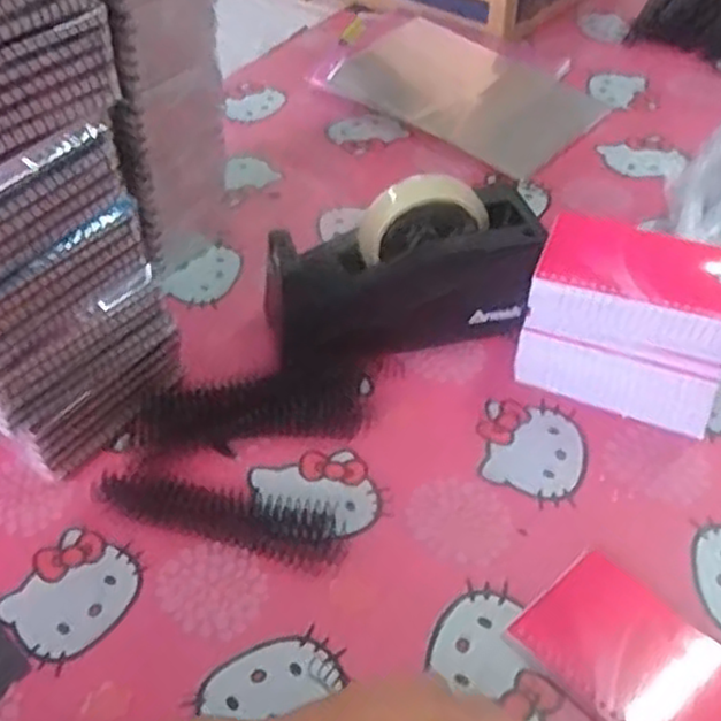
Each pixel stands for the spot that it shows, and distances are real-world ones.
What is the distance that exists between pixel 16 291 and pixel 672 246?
42.0cm

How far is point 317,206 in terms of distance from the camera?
819 mm

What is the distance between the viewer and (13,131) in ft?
1.411

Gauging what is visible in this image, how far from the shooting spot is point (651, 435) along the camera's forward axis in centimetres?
61.1

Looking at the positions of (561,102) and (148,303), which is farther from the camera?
(561,102)

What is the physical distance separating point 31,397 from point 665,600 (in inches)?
15.80

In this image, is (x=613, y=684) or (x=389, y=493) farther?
(x=389, y=493)

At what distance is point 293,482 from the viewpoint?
571mm

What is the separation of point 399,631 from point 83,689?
0.597 ft

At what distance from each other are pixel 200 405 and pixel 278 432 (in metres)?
0.059

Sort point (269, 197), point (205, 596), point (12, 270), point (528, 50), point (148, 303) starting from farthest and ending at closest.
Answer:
1. point (528, 50)
2. point (269, 197)
3. point (148, 303)
4. point (205, 596)
5. point (12, 270)

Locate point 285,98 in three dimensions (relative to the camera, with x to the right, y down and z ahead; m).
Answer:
(-0.085, -0.299, 0.962)

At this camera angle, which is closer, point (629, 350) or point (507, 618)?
point (507, 618)

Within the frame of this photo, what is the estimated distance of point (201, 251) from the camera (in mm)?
749

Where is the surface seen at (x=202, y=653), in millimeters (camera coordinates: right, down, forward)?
(-90, 168, 484)

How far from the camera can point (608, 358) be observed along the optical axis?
597 millimetres

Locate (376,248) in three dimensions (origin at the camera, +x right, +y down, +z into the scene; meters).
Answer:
(0.011, -0.081, 0.620)

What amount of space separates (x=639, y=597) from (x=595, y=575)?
0.027m

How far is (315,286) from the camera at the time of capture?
607mm

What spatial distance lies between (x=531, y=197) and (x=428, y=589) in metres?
0.431

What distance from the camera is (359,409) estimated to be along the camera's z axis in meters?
0.617

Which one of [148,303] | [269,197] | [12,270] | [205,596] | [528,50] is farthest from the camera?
[528,50]

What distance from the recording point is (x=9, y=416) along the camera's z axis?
0.509 metres
